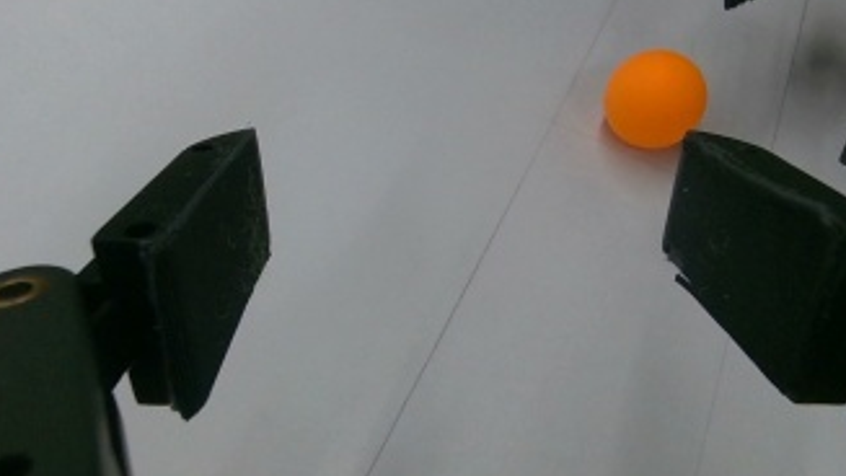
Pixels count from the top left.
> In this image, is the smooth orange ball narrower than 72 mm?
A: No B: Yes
B
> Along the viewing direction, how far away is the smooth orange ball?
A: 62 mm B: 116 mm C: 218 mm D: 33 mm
C
